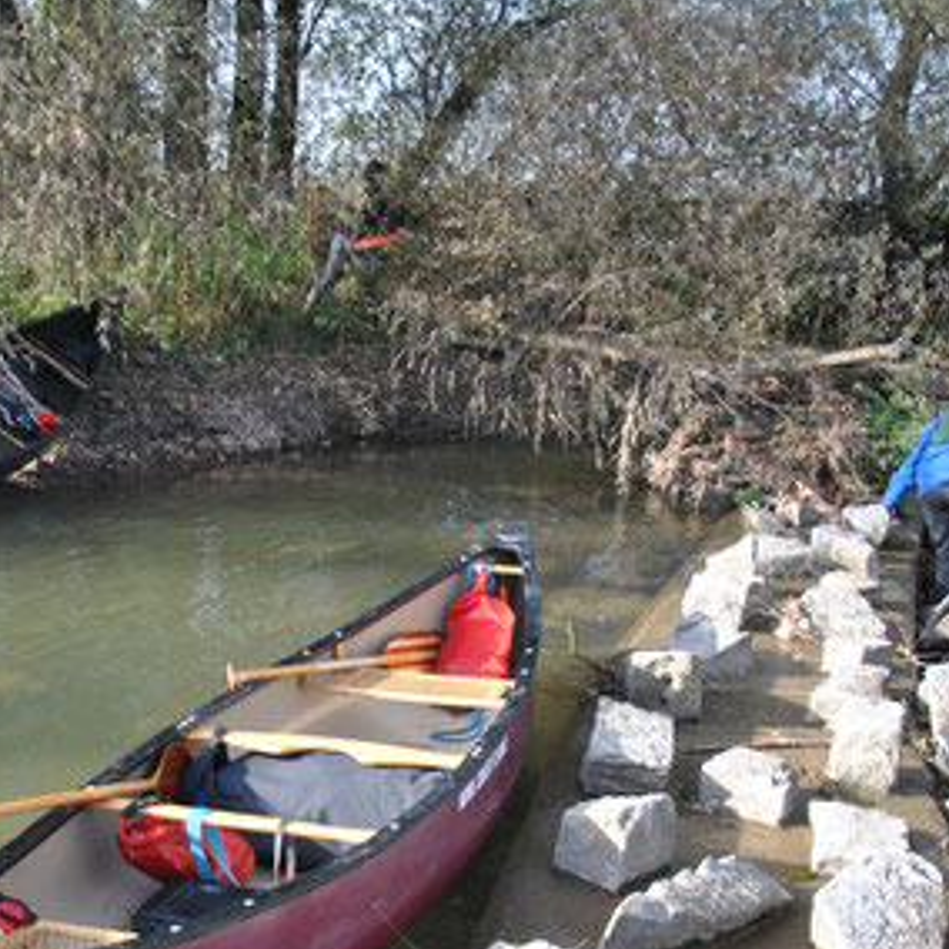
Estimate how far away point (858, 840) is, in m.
5.016
